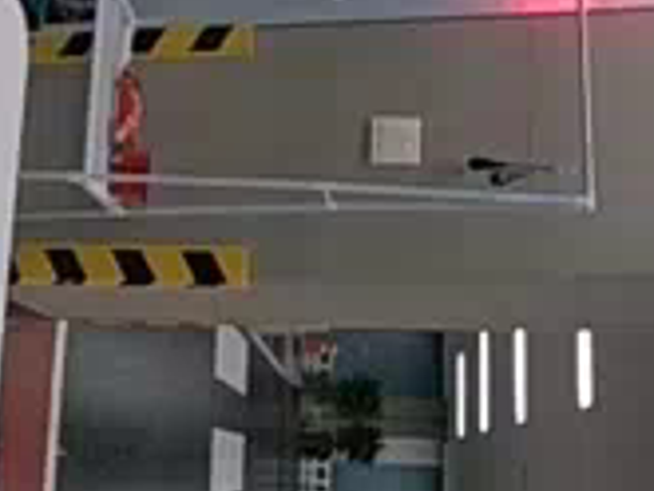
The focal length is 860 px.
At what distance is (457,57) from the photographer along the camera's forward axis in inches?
93.44

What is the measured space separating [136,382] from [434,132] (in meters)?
2.642

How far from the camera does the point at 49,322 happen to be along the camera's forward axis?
3.039 meters

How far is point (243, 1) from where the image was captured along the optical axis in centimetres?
243.4

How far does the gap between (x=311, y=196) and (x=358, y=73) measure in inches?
14.39

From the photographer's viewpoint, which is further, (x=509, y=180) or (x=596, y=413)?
(x=596, y=413)

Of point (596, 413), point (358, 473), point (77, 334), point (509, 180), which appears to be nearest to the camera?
point (509, 180)

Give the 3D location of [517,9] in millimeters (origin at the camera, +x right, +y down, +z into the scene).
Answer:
(476, -610, 2405)

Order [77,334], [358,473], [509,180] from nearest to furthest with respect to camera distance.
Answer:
1. [509,180]
2. [77,334]
3. [358,473]

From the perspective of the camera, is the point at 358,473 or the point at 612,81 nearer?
the point at 612,81

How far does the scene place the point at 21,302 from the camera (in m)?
2.631

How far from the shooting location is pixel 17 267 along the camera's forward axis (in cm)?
228.5

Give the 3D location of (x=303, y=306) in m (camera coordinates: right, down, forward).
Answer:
(-0.082, 0.188, 2.629)

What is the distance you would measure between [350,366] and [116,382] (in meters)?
9.146

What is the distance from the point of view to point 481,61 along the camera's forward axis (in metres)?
2.367

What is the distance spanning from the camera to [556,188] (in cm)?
224.9

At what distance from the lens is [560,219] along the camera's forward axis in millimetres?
2236

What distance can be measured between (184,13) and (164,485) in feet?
11.209

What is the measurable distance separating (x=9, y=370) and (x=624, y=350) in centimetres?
428.6

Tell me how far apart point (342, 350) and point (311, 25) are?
1083.7 centimetres

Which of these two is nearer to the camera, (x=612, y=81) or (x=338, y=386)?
(x=612, y=81)

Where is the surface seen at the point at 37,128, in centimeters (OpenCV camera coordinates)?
(-82.1, -33.5, 235.8)

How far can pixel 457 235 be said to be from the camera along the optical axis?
88.13 inches
